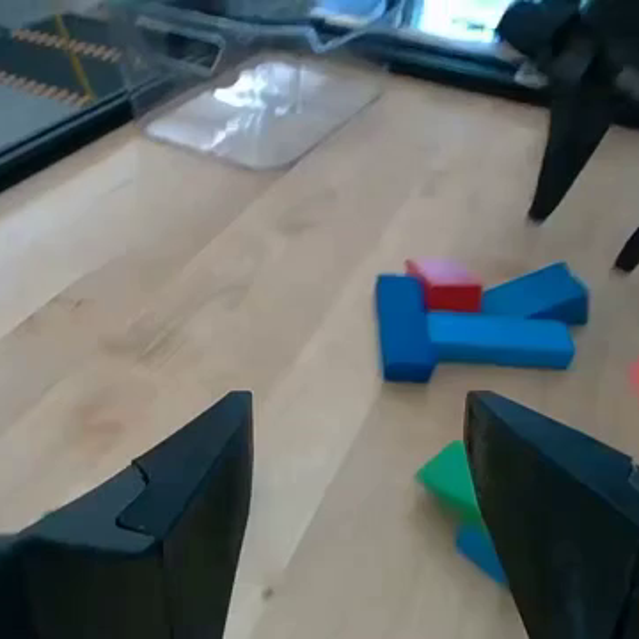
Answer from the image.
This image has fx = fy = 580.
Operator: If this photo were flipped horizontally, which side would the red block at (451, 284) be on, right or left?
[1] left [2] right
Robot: 1
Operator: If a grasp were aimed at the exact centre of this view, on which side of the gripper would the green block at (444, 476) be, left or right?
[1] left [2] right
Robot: 2
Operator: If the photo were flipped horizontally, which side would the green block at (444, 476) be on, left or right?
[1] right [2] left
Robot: 2
